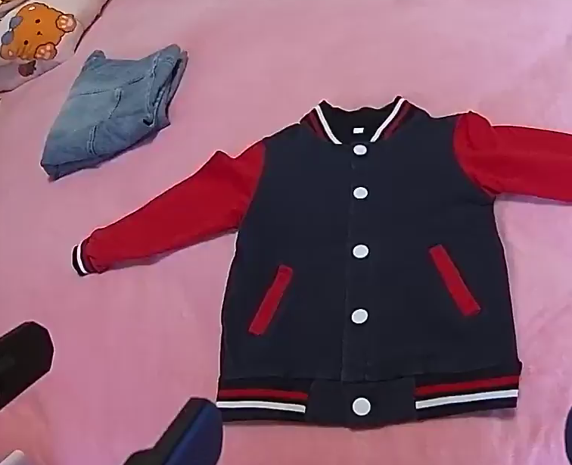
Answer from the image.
Pixel (517, 245) is how far from pixel (287, 79)? In centimetres, please. Roughly is fine.
Answer: 46cm.
What distance separates pixel (371, 255) from the camera? In centimetres, please. Roughly is fine.
Answer: 48cm.
Which one's nearer, pixel (517, 245) or pixel (207, 242)?
Answer: Pixel (517, 245).
What's the distance to pixel (463, 117) from the camera position? In centimetres, please. Roughly is fine.
Answer: 55cm.
Say the depth of pixel (287, 79). In centimetres, please. Roughly is fine.
Answer: 73cm.
